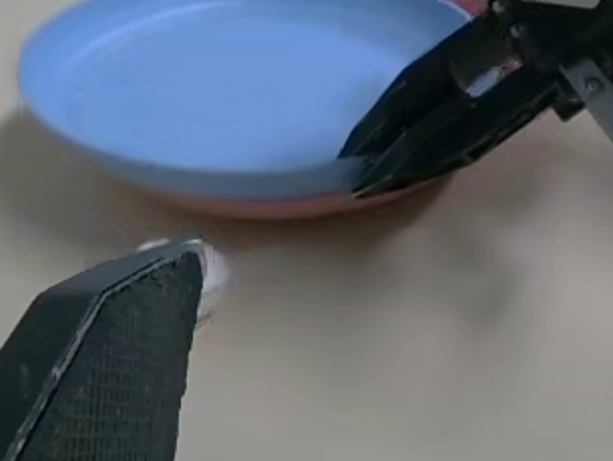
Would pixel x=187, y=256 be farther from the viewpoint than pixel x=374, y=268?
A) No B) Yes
A

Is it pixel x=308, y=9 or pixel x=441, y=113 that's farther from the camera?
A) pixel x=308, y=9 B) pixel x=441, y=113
A

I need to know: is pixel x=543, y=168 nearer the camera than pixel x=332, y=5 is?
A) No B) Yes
B

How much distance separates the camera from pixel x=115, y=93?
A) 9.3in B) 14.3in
B

